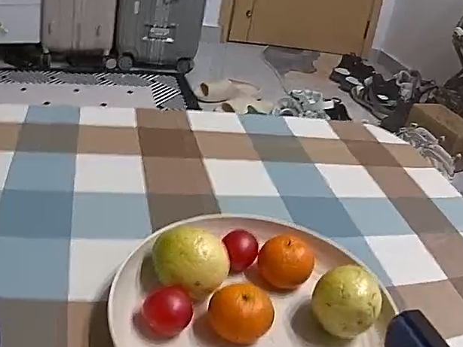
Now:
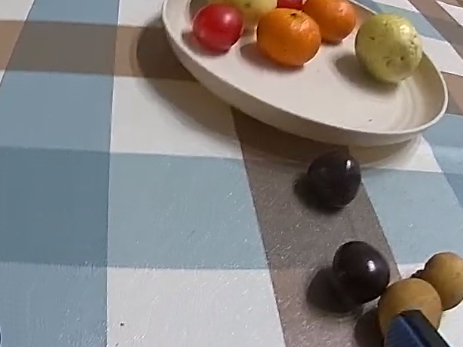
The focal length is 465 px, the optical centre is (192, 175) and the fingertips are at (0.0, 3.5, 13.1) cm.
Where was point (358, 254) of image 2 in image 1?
out of view
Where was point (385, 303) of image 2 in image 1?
out of view
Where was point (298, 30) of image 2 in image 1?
[251, 314]
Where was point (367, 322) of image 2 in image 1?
out of view
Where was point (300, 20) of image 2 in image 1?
[252, 302]
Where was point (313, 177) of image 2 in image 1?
out of view
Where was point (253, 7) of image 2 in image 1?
[203, 284]
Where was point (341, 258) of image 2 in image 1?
out of view
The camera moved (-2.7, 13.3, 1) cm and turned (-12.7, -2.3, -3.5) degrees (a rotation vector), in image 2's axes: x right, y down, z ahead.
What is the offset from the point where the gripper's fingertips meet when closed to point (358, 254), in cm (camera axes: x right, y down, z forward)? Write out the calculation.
Same point in image 1: out of view, so can't triangulate
Depth ≈ 19.6 cm
Right of the camera ≈ 7.4 cm
Down from the camera ≈ 3.5 cm
From the fingertips = (right, down, depth) − fingertips = (7.4, 3.5, 19.6) − (0.0, 3.5, 13.1) = (7.4, 0.0, 6.5) cm
Would the fingertips close on that exact spot? no
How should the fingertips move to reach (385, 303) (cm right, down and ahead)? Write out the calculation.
Same point in image 1: out of view, so can't triangulate
Depth ≈ 18.7 cm
Right of the camera ≈ 8.6 cm
Down from the camera ≈ 5.7 cm
From the fingertips = (right, down, depth) − fingertips = (8.6, 5.7, 18.7) − (0.0, 3.5, 13.1) = (8.6, 2.2, 5.6) cm
Would the fingertips close on that exact spot? no
